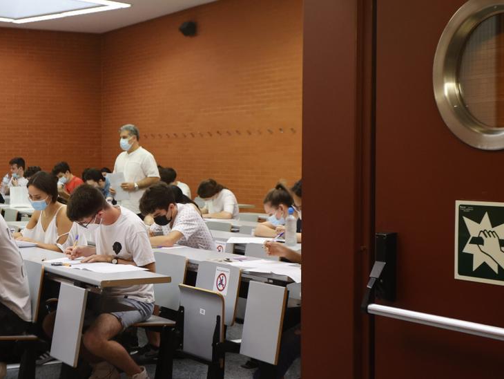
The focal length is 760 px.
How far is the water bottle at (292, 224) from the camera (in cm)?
520.7
